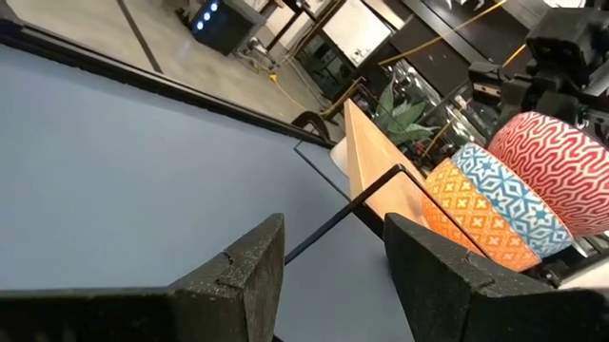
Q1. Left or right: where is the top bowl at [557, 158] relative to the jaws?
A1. Right

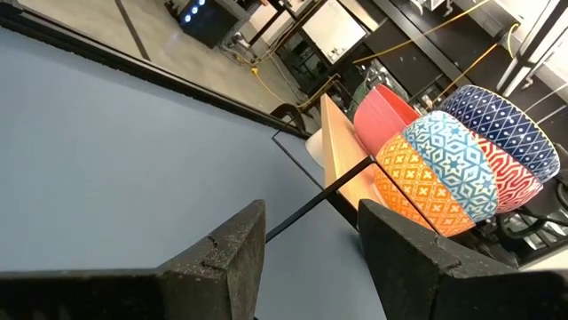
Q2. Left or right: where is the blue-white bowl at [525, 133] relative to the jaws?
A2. Right

